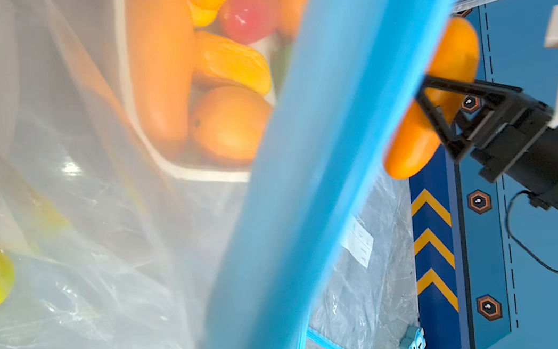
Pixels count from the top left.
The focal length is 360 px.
For the log: distance between the point at [515, 118] and the point at [443, 292] (centimetres)? Leave out the unit. 64.7
depth of the point at [443, 292]
Report lengths in centimetres. Leave out the unit. 86.3
Which has the larger depth value, the point at [408, 270] or the point at [510, 166]? point at [408, 270]
depth from camera for the point at [515, 118]
Report lengths in centimetres. Leave out the unit. 30.6
How big is the depth gap between the point at [336, 315] and the point at [34, 304] (centimetres)? Leave out the unit. 31.2
Given 20 cm, is the point at [461, 137] nearer the camera than that? Yes or no? No
